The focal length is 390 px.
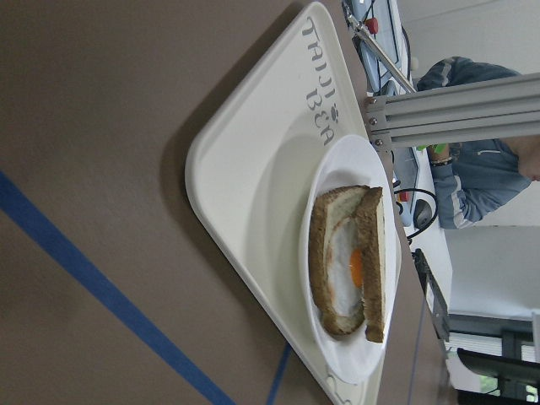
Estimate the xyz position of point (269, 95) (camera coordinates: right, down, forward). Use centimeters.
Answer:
(-0.1, -8.4, 30.2)

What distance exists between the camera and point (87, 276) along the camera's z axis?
173 millimetres

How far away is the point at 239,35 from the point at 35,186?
0.175 m

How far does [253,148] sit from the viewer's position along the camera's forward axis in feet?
0.921

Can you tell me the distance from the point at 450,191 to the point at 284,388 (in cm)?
114.9

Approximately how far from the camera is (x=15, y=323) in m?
0.148

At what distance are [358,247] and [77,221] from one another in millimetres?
240

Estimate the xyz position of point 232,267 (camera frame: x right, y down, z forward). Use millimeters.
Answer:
(-25, 41, 257)

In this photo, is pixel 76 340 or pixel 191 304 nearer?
pixel 76 340

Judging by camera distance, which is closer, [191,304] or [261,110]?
[191,304]

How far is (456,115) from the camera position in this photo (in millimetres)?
440

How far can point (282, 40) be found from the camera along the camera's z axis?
305 millimetres

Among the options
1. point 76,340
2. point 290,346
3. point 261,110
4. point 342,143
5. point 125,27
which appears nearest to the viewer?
point 76,340

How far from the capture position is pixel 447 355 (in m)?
0.899

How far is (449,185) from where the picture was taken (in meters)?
1.277

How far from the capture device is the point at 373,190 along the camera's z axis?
362 millimetres

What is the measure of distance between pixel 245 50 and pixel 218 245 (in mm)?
140

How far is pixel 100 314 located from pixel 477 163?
54.38 inches

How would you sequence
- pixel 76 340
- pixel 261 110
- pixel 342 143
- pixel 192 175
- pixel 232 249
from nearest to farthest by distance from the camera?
pixel 76 340 → pixel 192 175 → pixel 232 249 → pixel 261 110 → pixel 342 143

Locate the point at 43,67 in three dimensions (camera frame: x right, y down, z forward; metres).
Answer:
(-0.093, -0.056, 0.160)

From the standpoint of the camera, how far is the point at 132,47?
0.196 meters

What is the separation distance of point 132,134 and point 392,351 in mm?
480

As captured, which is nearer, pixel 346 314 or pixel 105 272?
pixel 105 272
